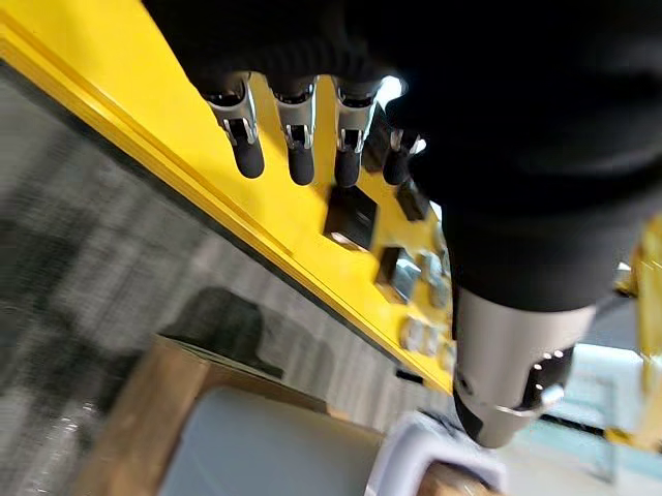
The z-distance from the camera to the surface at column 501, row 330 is 6.4 cm.
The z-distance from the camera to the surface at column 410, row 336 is 74.0 cm.
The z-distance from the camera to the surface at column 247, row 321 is 63.7 cm.
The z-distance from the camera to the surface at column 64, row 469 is 41.0 cm.
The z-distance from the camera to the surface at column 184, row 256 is 53.8 cm.
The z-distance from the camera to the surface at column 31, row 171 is 39.7 cm.
